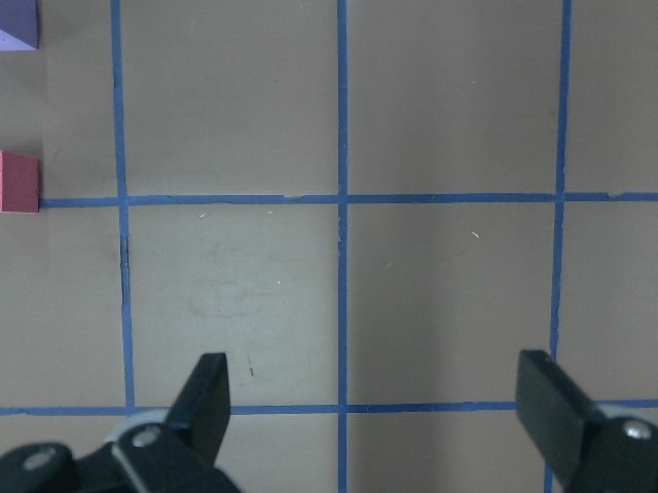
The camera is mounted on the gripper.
Is the gap between the camera and the point at (483,72) smaller than 1000 mm? Write 1 for yes and 0 for no.
=> 1
If you stretched a string from the point at (563,477) straight to the point at (541,157), how long would it be, in millimetres? Number only.
=> 466
Find which of the point at (560,458) and the point at (541,157) lies farther from the camera.
=> point at (541,157)
Can you tell how far the point at (105,127) is from the camera, in millimetres? Number only.
=> 509
If you measured straight from the point at (278,308) to the point at (483,72) with a ruler, what would you get, in millimetres? Number only.
=> 337
What distance is the point at (263,343) from the camera at, in millimetres? Number only.
=> 531
farther from camera: the point at (563,477) than the point at (278,308)? Write 1 for yes and 0 for no.
=> 0
